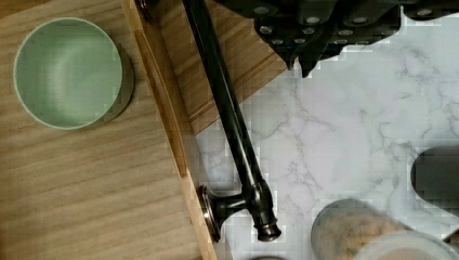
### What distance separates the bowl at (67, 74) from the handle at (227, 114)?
20.0 cm

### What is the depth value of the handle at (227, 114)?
32.2 cm

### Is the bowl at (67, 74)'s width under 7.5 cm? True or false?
false

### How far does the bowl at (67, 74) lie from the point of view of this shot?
38.4 cm

